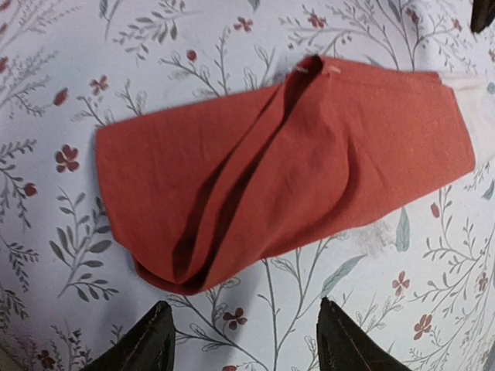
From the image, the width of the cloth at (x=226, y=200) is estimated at 3.1in.
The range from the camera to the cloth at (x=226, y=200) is 4.7in.
